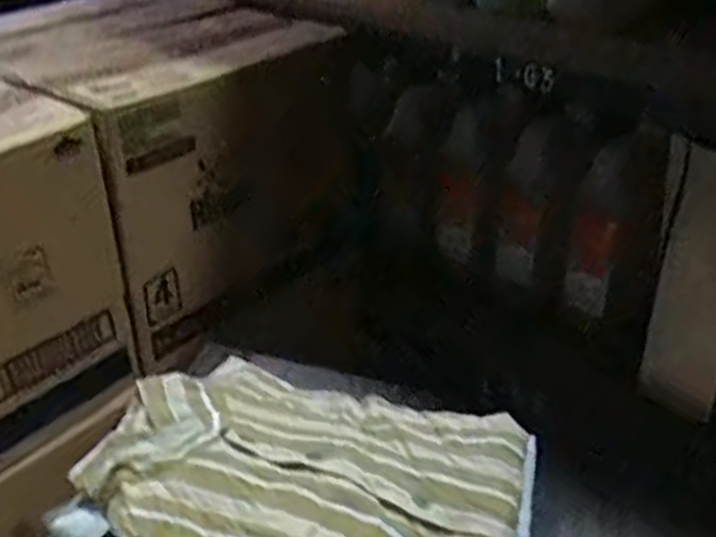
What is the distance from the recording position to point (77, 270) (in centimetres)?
91.2

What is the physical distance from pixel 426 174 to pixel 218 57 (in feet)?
1.918

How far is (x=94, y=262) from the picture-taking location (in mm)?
926

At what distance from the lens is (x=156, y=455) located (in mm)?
684

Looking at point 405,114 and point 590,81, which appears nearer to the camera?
point 590,81

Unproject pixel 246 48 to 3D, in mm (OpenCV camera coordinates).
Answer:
(-132, -262, 998)

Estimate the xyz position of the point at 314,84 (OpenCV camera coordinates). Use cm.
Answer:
(-5.0, -21.2, 97.0)

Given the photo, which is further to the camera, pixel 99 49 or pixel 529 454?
pixel 99 49

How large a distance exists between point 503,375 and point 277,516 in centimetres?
74.0

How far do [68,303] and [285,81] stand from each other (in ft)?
1.113

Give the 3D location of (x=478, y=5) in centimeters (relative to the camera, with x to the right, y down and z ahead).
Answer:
(17.3, -37.6, 119.5)

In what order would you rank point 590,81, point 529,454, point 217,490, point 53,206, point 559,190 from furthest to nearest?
1. point 559,190
2. point 590,81
3. point 53,206
4. point 529,454
5. point 217,490

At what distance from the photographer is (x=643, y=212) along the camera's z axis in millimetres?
1078

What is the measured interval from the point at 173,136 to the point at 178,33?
7.81 inches

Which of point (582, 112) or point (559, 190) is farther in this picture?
point (559, 190)

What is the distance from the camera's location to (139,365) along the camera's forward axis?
1.020m

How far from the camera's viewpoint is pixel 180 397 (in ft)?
2.548

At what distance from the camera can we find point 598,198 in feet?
3.714

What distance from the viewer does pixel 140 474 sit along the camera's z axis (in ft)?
2.198

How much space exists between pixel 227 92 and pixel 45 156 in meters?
0.211

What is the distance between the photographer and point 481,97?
1.296m

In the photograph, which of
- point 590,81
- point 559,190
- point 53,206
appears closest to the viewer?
point 53,206

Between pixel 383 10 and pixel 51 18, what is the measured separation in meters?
0.502
